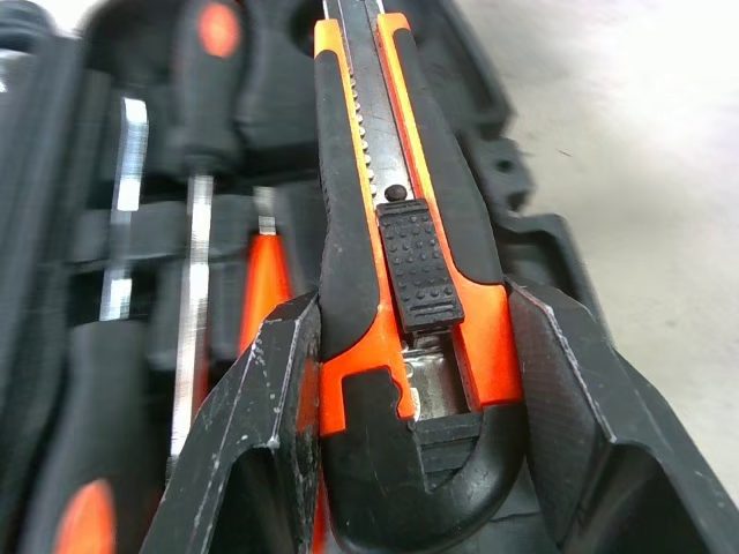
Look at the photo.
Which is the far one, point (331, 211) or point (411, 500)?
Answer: Point (331, 211)
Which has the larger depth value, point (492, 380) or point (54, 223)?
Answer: Point (54, 223)
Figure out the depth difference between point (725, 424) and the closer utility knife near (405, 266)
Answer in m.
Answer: 0.028 metres
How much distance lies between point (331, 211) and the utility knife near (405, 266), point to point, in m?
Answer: 0.022 metres
